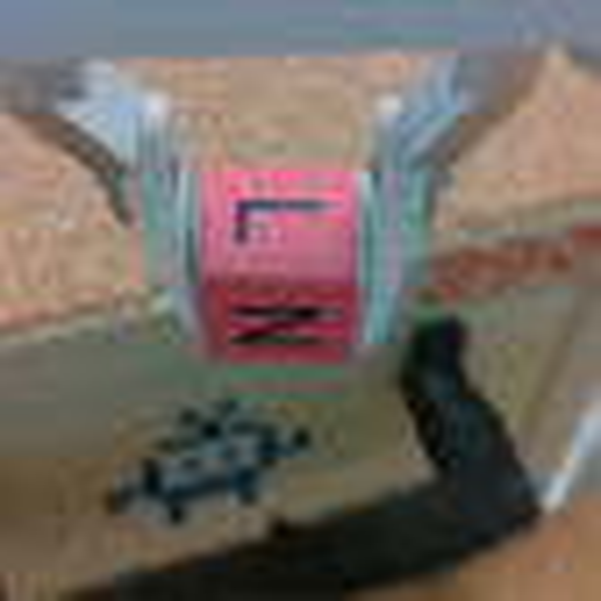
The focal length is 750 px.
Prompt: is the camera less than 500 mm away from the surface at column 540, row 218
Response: Yes.

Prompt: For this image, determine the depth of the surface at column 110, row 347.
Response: Somewhere near 245 mm.

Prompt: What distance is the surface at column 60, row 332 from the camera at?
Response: Looks like 231 mm.

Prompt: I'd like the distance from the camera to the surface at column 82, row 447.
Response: Close to 277 mm.

